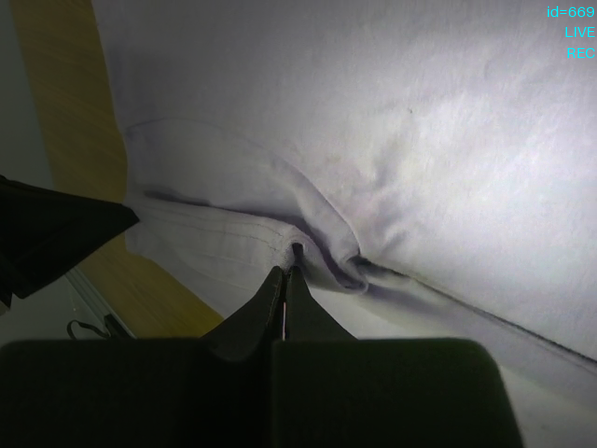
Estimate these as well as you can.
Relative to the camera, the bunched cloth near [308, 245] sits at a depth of 15.6 cm.
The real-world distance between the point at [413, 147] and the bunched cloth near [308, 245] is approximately 5.8 cm.
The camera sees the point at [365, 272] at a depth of 15.8 cm.
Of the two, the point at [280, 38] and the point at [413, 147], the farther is the point at [280, 38].
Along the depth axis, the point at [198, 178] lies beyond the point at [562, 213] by 11.7 cm.
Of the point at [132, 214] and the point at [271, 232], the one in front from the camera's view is the point at [271, 232].
